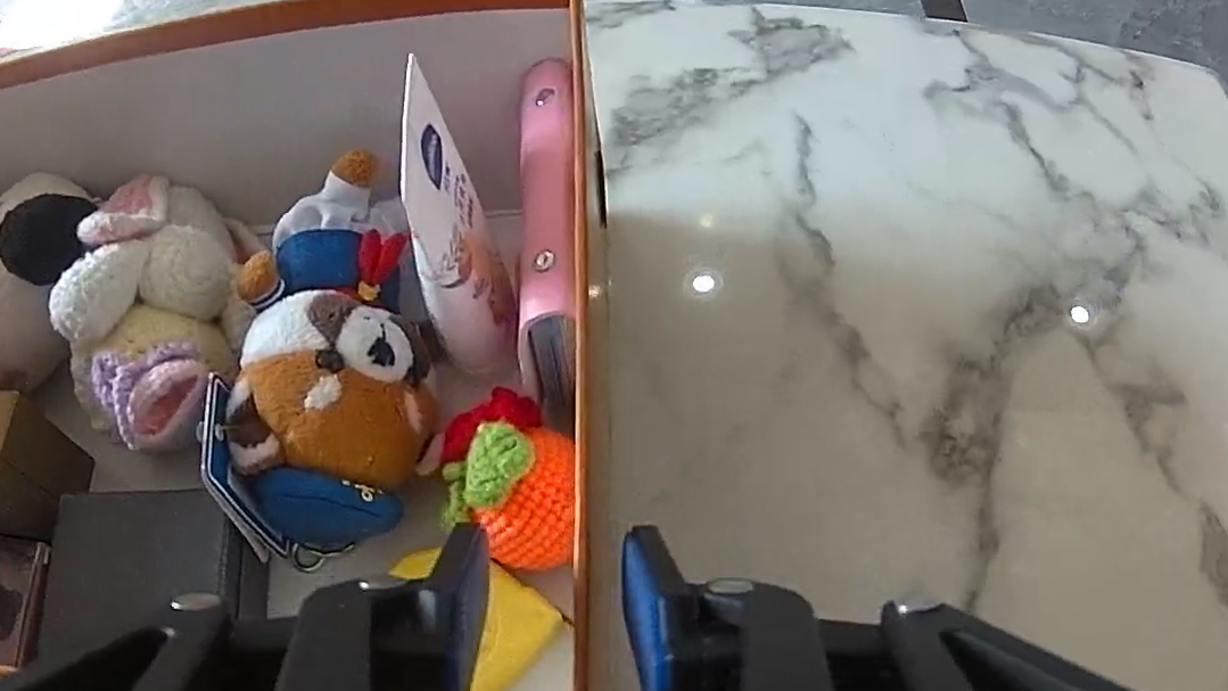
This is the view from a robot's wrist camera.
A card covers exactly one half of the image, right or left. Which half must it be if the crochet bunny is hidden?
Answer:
left
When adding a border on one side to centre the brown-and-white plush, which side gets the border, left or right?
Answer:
left
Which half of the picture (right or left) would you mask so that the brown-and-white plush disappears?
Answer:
left
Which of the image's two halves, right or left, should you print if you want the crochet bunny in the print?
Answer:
left
